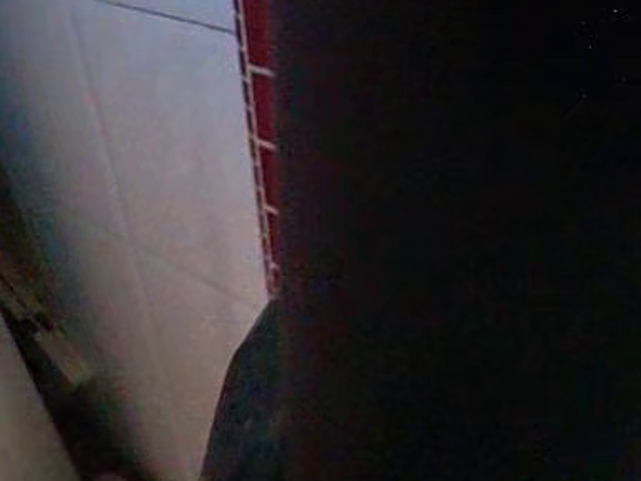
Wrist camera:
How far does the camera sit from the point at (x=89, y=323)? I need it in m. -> 0.76 meters
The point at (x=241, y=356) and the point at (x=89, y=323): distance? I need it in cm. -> 72 centimeters
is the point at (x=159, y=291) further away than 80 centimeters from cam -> no
